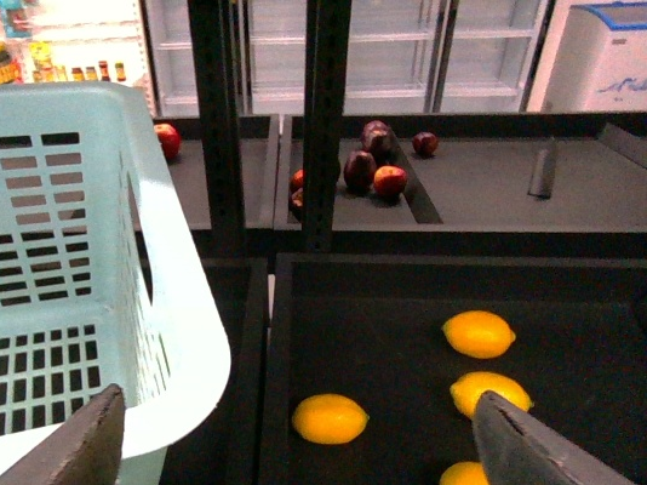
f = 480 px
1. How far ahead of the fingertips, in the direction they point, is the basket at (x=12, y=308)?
0.272 m
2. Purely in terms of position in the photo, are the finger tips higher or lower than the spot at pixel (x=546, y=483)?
higher
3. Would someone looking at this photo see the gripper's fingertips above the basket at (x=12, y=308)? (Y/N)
N
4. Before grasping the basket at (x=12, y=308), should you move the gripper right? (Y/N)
N
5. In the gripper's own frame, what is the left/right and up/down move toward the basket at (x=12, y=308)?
left by 0.219 m, down by 0.144 m
